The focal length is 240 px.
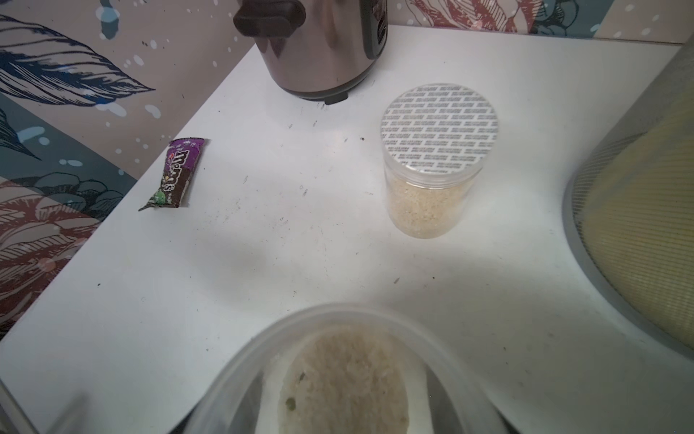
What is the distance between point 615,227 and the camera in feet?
0.630

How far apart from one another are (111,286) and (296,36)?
379 mm

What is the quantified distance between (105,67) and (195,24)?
18.1 centimetres

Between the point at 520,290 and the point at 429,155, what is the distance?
0.542ft

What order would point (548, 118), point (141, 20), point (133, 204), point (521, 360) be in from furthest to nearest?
point (141, 20) → point (133, 204) → point (548, 118) → point (521, 360)

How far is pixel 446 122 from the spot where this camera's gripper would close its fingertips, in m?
0.161

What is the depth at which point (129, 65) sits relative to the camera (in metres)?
0.404

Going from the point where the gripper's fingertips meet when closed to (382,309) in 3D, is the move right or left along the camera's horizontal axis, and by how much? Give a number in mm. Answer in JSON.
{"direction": "right", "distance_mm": 38}

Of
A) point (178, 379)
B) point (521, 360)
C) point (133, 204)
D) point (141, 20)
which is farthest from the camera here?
point (141, 20)

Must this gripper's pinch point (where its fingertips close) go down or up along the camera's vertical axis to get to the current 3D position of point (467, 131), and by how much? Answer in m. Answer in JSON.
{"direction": "up", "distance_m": 0.106}

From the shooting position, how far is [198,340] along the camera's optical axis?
26.7 cm

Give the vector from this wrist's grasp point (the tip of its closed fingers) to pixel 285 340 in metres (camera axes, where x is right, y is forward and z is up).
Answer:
(-0.062, 0.158, -0.072)

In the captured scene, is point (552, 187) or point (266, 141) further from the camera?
point (266, 141)

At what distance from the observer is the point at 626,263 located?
188 millimetres

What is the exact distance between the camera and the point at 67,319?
0.307 metres

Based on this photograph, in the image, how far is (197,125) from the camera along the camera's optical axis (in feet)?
1.413

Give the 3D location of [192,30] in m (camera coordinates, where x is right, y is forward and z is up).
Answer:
(-0.296, 0.469, 0.330)

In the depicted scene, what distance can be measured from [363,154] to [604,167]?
0.238 m

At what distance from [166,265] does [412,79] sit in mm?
434

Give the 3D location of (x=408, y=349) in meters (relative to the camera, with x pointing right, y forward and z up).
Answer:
(0.057, 0.215, -0.112)

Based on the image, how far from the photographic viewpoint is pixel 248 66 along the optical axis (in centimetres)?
48.2

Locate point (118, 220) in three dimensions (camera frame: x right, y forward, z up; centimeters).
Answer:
(-34.1, 36.6, -0.8)

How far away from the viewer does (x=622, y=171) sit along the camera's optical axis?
0.185 metres

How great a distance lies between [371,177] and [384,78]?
0.593ft

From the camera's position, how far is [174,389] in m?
0.250

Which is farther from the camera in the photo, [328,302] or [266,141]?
[266,141]
